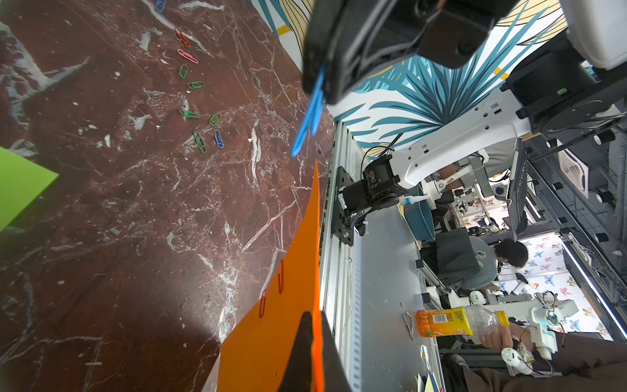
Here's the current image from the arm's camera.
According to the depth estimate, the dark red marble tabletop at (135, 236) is 19.7 cm from the camera.
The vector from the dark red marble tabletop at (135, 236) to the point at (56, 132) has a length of 9.9 cm.
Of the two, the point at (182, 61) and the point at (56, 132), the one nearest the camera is the point at (56, 132).
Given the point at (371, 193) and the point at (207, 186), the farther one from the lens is the point at (371, 193).
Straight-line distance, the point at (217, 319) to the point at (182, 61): 31.5 cm.
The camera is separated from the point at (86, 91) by 20.5 cm.
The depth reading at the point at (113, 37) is 24.1 cm.
